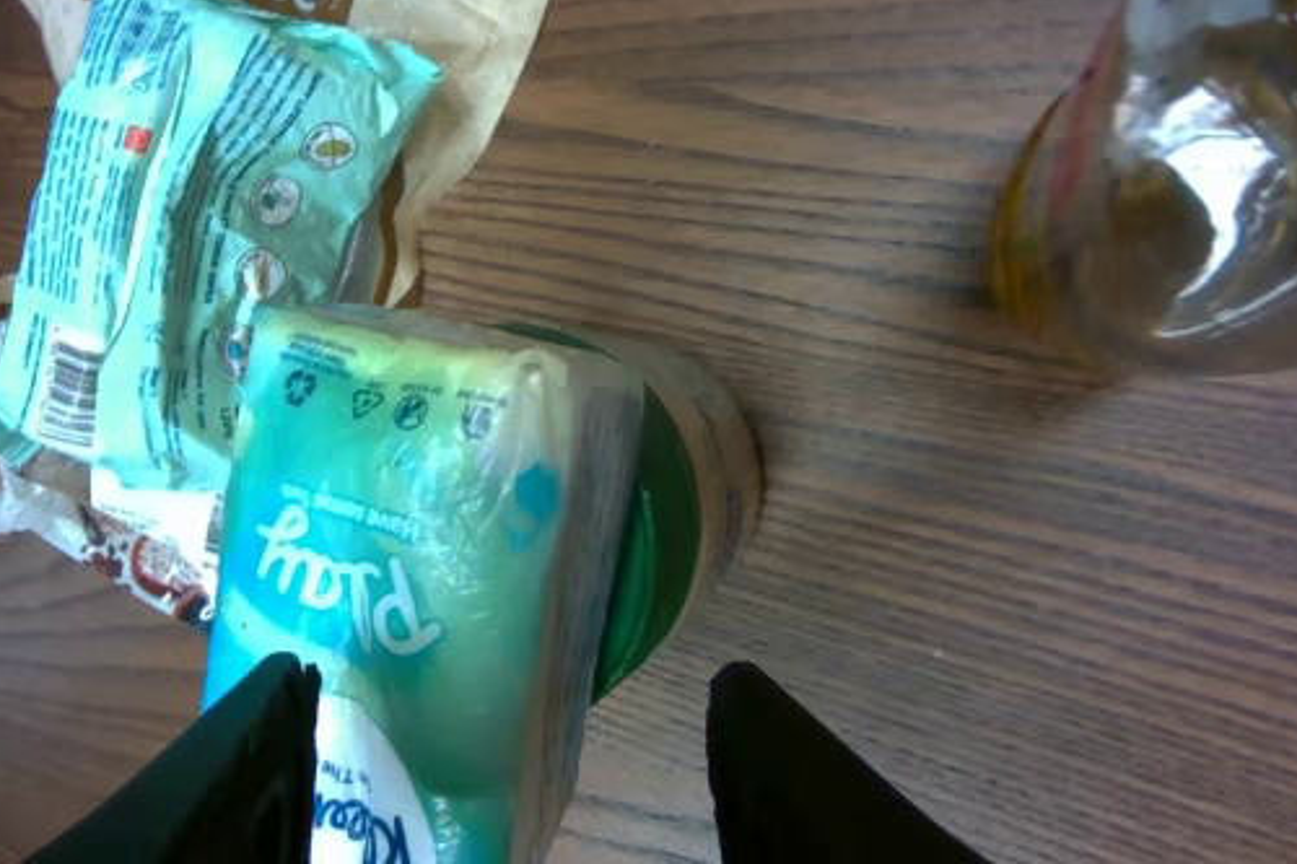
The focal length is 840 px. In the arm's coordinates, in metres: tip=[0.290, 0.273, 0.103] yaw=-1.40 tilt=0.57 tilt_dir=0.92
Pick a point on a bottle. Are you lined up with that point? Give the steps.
Bottle: at (1181, 216)
Spot straight below the gripper: (552, 683)
Offset right in the image ≈ 0.058 m
Offset up in the image ≈ 0.051 m
Image right, in the arm's axes = (cos(yaw), sin(yaw)) = (cos(-1.40), sin(-1.40)) = (0.170, -0.985)
Image up, in the arm's axes = (-sin(yaw), cos(yaw)) = (0.985, 0.170)
Move = offset right · image right + offset up · image up = 0.058 · (0.170, -0.985) + 0.051 · (0.985, 0.170) = (0.060, -0.048) m
New position = tip + move = (0.290, 0.273) + (0.060, -0.048) = (0.350, 0.225) m
Length of the move = √(0.060² + (-0.048)²) = 0.077 m
Lined up (within 0.02 m)? 0.077 ≥ 0.02, so no
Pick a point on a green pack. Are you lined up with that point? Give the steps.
Green pack: at (237, 110)
Spot straight below the gripper: (552, 683)
Offset right in the image ≈ -0.093 m
Offset up in the image ≈ 0.092 m
Image right, in the arm's axes = (cos(yaw), sin(yaw)) = (cos(-1.40), sin(-1.40)) = (0.170, -0.985)
Image up, in the arm's axes = (-sin(yaw), cos(yaw)) = (0.985, 0.170)
Move = offset right · image right + offset up · image up = -0.093 · (0.170, -0.985) + 0.092 · (0.985, 0.170) = (0.075, 0.107) m
New position = tip + move = (0.290, 0.273) + (0.075, 0.107) = (0.365, 0.380) m
Length of the move = √(0.075² + 0.107²) = 0.131 m
Lined up (within 0.02 m)? 0.131 ≥ 0.02, so no
